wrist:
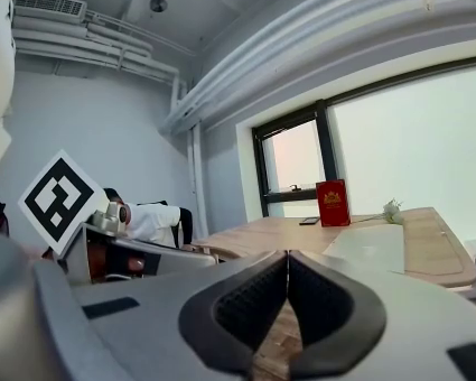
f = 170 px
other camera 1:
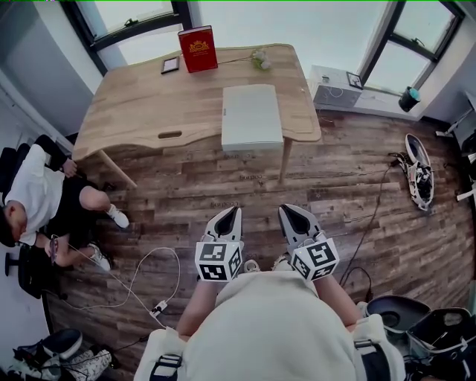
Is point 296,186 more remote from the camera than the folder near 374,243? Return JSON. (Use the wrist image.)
{"value": true}
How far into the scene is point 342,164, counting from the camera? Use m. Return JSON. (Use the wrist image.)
{"value_m": 1.30}
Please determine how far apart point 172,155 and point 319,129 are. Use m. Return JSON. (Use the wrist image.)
{"value_m": 1.93}
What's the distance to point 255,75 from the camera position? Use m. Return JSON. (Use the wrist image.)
{"value_m": 1.20}
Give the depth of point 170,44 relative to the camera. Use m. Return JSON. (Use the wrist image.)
{"value_m": 1.81}
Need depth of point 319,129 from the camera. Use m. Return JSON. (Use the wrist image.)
{"value_m": 1.33}
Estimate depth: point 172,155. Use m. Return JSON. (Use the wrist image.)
{"value_m": 2.35}
